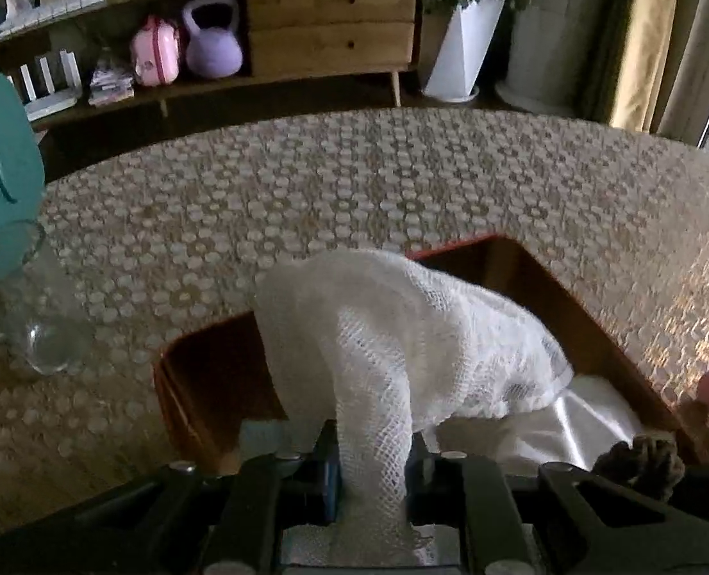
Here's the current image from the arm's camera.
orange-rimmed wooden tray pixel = 555,291
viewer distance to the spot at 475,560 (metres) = 0.06
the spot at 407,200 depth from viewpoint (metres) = 0.36
